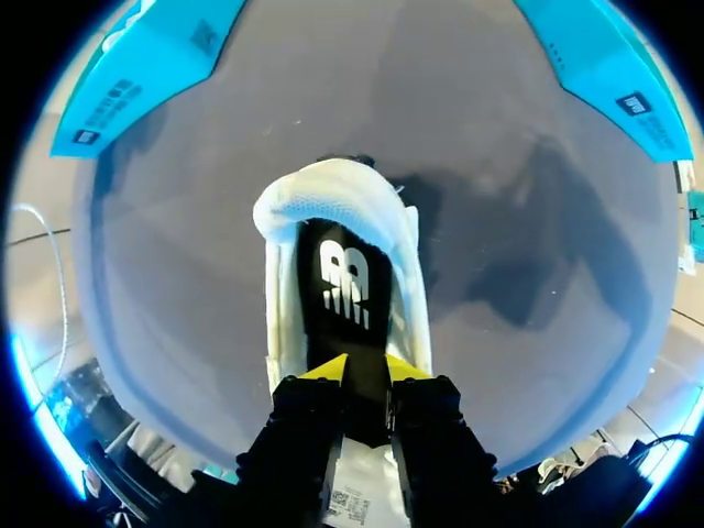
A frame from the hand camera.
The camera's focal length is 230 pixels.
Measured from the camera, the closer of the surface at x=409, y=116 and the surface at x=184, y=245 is the surface at x=409, y=116.
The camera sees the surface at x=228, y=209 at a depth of 17.4 cm.
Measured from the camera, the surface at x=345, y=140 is 16.2 cm away.
